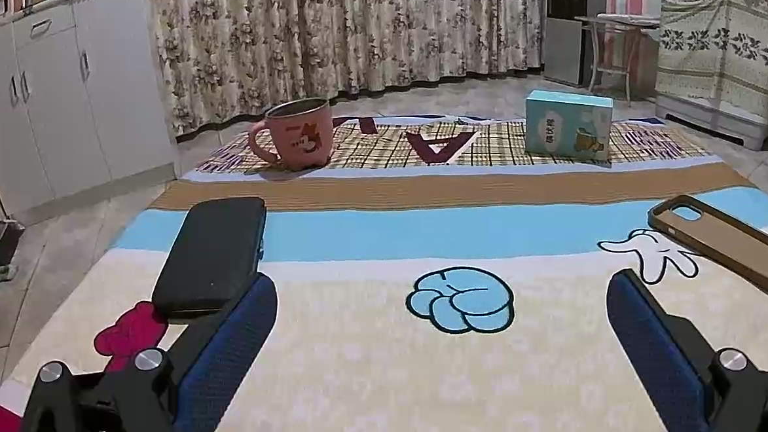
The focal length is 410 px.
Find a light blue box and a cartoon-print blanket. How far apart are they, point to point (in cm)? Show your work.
Light blue box: at (567, 126), depth ≈ 48.1 cm
Cartoon-print blanket: at (439, 374), depth ≈ 20.5 cm
Difference across the image ≈ 22.6 cm
Depth difference = 48.1 - 20.5 = 27.6 cm
Straight-line distance = √(difference across the image² + depth difference²) = √(22.6² + 27.6²) = 35.7 cm
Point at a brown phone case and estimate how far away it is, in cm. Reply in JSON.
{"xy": [724, 239], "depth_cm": 30.0}
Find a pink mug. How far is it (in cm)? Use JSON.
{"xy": [294, 131], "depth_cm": 44.0}
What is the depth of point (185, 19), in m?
1.84
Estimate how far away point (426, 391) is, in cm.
19.3
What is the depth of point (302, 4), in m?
2.17
